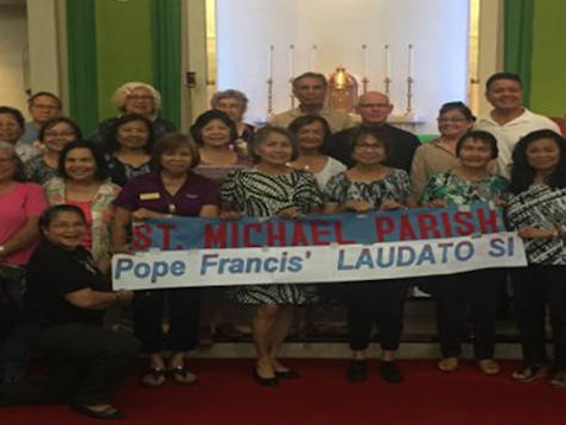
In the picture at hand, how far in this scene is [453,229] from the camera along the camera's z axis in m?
3.88

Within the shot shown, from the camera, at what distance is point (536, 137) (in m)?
3.71

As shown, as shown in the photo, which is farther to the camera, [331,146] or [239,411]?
[331,146]

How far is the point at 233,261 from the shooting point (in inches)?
155

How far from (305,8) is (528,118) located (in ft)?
17.4

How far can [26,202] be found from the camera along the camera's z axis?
3.88 metres

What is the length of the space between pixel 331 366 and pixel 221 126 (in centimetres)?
167

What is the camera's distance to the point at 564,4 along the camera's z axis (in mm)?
7968

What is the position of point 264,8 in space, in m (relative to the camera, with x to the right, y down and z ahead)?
(-0.25, -2.77, 9.07)

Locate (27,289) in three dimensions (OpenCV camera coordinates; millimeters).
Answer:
(-1330, 397, 3652)

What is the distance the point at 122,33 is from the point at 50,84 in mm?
1090

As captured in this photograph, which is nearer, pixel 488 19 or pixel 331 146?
pixel 331 146

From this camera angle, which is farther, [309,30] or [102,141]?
[309,30]

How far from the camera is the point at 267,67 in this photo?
30.0ft

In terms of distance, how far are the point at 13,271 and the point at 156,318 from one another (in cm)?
83

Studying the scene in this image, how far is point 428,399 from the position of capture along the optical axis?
3.74m

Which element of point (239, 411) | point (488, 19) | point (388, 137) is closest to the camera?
point (239, 411)

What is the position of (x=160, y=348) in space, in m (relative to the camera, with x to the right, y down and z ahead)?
(-0.72, 0.81, 4.13)

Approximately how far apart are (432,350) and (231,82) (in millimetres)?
5767

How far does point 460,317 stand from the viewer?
4225mm

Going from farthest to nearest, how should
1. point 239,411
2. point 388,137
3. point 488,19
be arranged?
point 488,19, point 388,137, point 239,411

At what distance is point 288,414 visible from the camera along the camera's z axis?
3.62m

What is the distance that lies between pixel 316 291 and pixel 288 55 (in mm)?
5734
